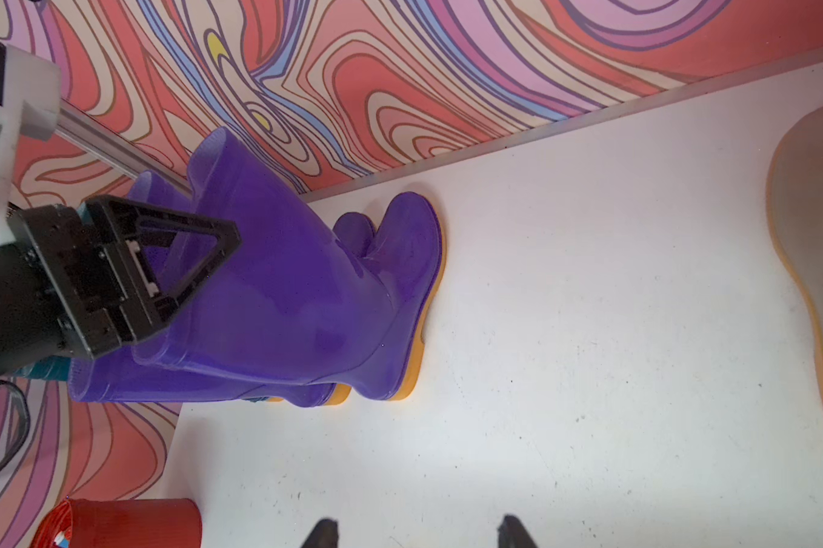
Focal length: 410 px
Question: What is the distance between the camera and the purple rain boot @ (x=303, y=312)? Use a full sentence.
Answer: The estimated depth of the purple rain boot @ (x=303, y=312) from the camera is 326 mm.

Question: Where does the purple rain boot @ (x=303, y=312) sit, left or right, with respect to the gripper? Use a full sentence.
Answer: Measured against the claw, the purple rain boot @ (x=303, y=312) lies left.

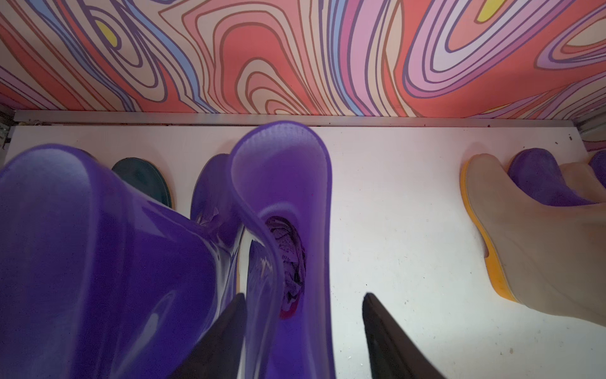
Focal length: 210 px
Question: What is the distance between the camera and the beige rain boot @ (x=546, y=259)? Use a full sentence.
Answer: The estimated depth of the beige rain boot @ (x=546, y=259) from the camera is 292 mm.

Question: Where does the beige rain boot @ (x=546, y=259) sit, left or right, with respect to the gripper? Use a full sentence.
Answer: Measured against the claw, the beige rain boot @ (x=546, y=259) lies right.

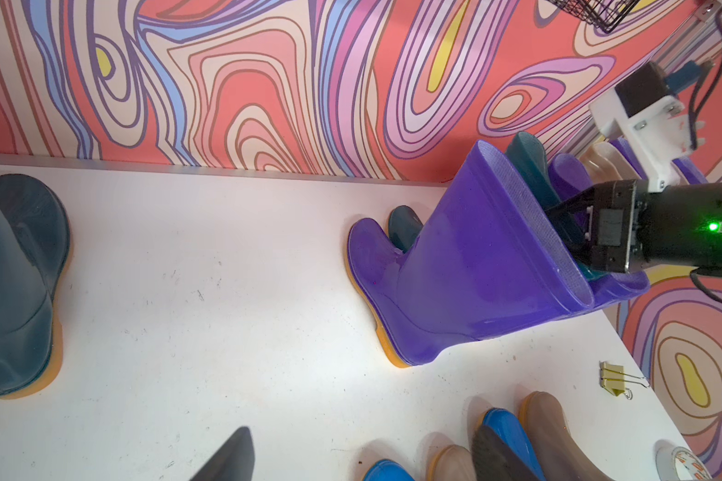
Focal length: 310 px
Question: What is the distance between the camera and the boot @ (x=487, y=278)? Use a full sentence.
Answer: The estimated depth of the boot @ (x=487, y=278) from the camera is 290 mm.

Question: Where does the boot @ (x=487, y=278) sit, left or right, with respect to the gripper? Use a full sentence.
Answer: Measured against the claw, the boot @ (x=487, y=278) lies right.

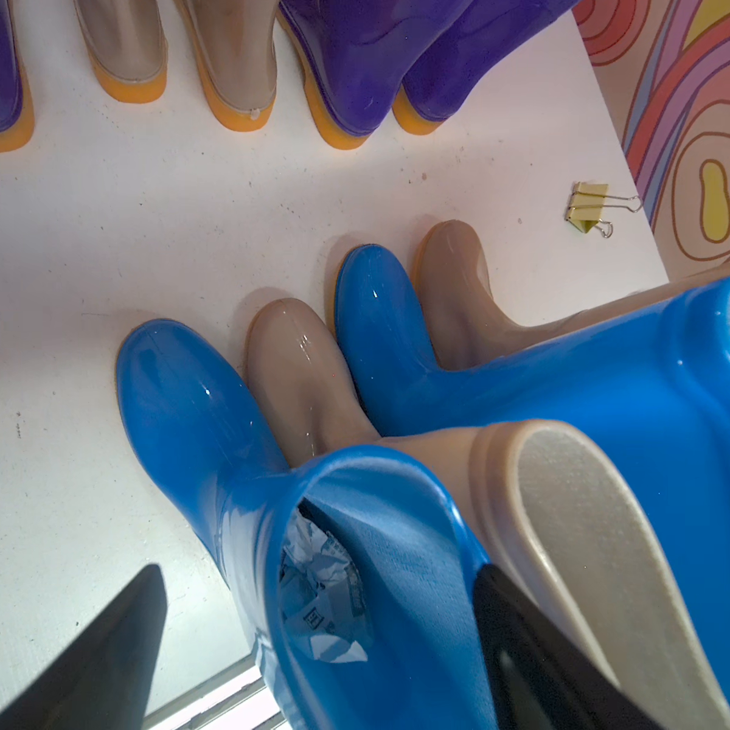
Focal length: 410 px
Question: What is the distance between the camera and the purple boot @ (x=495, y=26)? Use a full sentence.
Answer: The estimated depth of the purple boot @ (x=495, y=26) from the camera is 322 mm.

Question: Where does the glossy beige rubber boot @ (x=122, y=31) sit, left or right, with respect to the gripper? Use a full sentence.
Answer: Measured against the claw, the glossy beige rubber boot @ (x=122, y=31) lies left.

